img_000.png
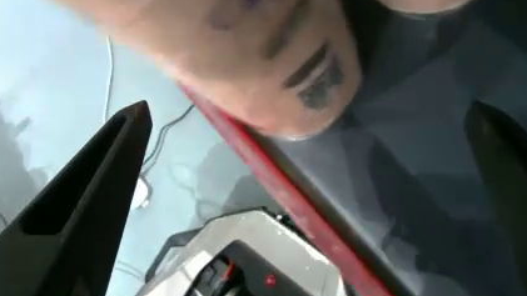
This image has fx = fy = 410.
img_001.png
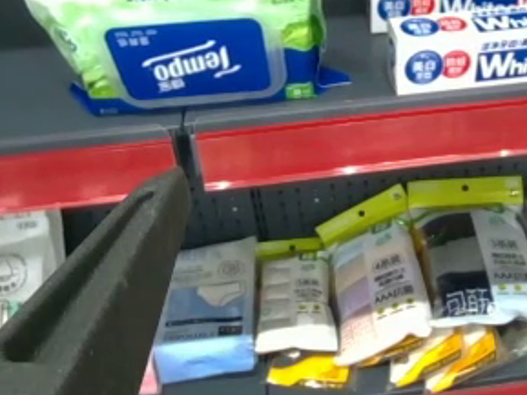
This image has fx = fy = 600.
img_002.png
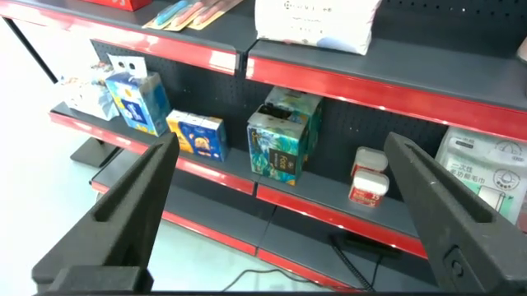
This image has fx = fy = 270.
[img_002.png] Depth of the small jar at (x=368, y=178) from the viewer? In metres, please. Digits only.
0.67

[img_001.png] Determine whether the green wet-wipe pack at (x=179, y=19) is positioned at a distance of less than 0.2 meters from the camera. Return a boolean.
False

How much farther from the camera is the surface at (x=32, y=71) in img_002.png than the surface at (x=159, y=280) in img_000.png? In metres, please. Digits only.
0.63

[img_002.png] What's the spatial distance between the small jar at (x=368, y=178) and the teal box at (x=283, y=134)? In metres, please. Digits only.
0.24

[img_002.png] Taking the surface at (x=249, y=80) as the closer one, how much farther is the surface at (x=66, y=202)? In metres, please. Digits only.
0.39

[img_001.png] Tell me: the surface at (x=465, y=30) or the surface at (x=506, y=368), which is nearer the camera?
surface at (x=465, y=30)

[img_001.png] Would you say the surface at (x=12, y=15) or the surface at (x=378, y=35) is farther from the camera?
surface at (x=12, y=15)

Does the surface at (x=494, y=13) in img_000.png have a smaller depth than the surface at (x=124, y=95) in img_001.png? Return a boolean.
True

